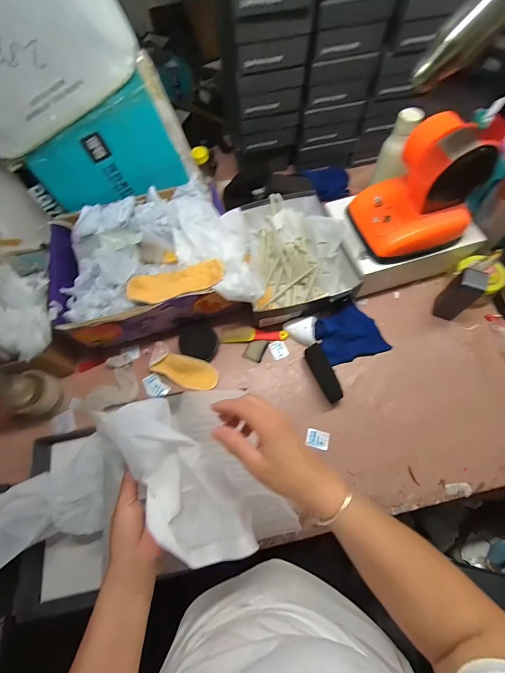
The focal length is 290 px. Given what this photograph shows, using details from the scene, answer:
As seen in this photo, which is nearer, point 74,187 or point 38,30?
point 38,30

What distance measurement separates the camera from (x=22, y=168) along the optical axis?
630 mm

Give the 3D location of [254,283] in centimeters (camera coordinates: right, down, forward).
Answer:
(0.4, -10.8, 60.4)

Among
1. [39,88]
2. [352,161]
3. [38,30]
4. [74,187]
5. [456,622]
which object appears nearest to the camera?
[456,622]

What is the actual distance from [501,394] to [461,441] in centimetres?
14.5

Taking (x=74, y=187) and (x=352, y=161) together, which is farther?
(x=352, y=161)

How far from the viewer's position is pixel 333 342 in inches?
26.87

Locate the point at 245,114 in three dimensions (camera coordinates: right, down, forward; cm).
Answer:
(-1.9, -56.2, 74.2)

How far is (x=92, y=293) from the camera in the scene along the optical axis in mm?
639

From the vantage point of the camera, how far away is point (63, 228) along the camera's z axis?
27.97 inches

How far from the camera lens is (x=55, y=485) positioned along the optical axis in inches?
21.36

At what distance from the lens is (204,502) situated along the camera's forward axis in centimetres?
35.4

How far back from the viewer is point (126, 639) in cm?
30.2

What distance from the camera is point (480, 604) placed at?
0.839ft

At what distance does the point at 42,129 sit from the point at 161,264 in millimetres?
336

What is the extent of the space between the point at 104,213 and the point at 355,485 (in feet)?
2.617

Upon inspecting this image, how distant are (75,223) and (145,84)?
1.088ft

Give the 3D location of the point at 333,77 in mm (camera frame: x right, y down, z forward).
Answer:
(193, -618, 700)

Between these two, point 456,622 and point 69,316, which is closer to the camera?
point 456,622

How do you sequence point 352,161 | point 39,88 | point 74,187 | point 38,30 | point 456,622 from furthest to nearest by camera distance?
point 352,161
point 74,187
point 39,88
point 38,30
point 456,622

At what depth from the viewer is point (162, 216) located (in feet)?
2.207

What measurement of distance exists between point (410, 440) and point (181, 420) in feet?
1.539

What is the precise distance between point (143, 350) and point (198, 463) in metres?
0.435
